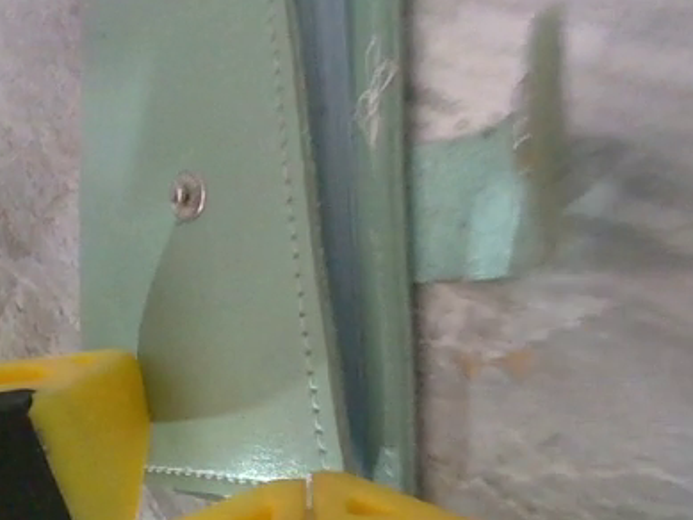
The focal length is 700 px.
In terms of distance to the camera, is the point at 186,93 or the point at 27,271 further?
the point at 27,271

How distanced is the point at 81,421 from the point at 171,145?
0.049m

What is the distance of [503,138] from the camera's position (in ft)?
0.340

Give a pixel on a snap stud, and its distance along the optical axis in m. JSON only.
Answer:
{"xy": [189, 193], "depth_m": 0.119}

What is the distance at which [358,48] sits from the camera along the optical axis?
0.380 feet

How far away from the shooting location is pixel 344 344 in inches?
4.32

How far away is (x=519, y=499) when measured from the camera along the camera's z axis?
10.0cm

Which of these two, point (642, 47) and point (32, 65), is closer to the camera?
point (642, 47)

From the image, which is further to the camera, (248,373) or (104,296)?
(104,296)

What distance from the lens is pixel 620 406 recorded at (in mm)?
92

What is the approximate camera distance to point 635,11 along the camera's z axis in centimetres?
9.3

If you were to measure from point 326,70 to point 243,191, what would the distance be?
2.5 cm

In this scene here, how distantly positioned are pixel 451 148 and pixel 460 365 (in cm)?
3.3

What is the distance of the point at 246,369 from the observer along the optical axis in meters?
0.112

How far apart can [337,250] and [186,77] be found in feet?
0.134

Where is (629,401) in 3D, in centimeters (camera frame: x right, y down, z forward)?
(3.6, 1.8, 9.1)

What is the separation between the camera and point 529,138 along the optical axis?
101mm

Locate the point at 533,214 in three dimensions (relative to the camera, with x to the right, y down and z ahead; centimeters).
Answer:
(2.6, -0.6, 10.0)
